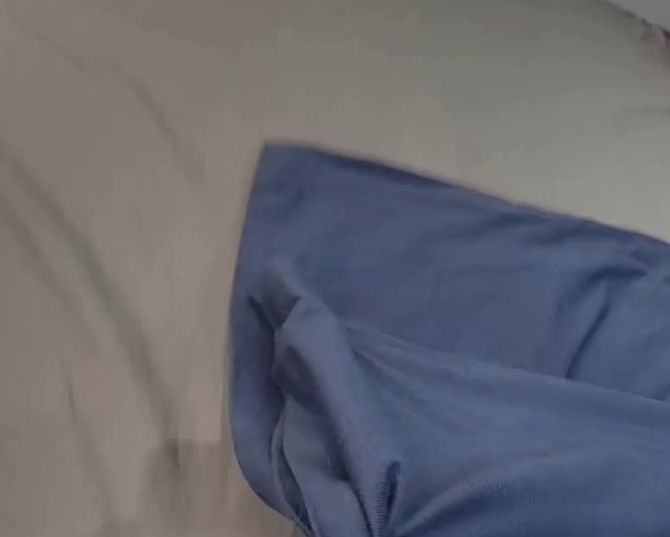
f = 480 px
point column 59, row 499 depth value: 0.196 metres
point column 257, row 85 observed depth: 0.440 metres
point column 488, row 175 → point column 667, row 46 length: 1.063 metres
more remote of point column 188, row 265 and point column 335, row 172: Point column 335, row 172
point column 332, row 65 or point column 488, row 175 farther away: Point column 332, row 65
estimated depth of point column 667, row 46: 1.007 metres
